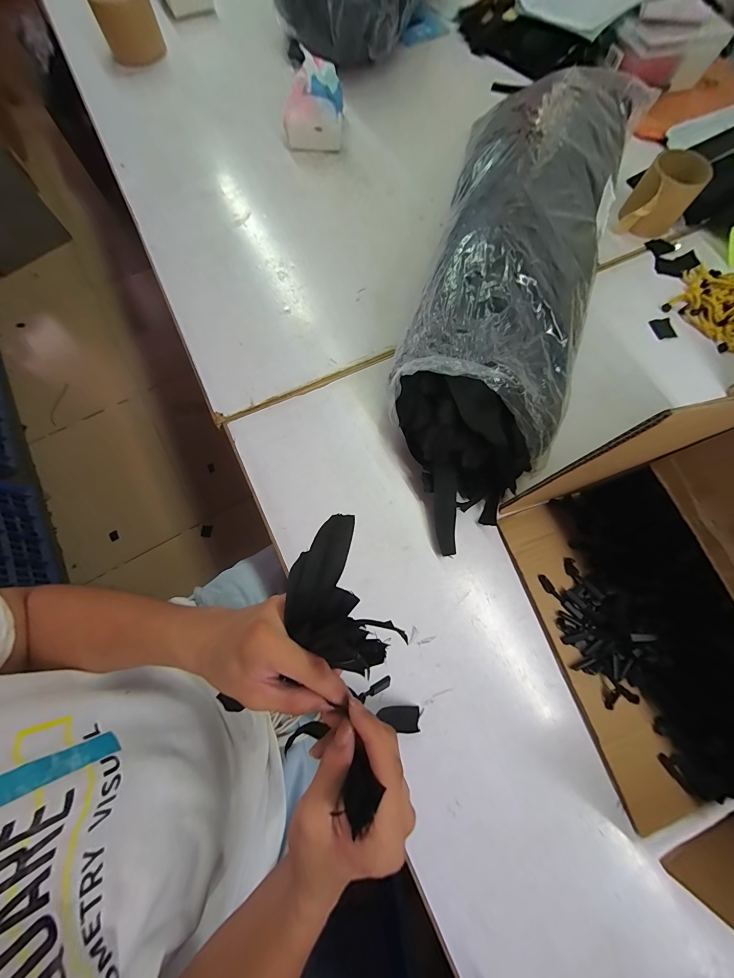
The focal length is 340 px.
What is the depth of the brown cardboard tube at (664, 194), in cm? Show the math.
Opposite edges: (696, 152), (631, 234)
Physical size ~ 16.2 cm
Size in pixels = sqrt((696 - 631)**2 + (234 - 152)**2) = 105 px
Distance = focal length * physical size / size in pixels = 340 * 16.2 / 105 = 52.5 cm
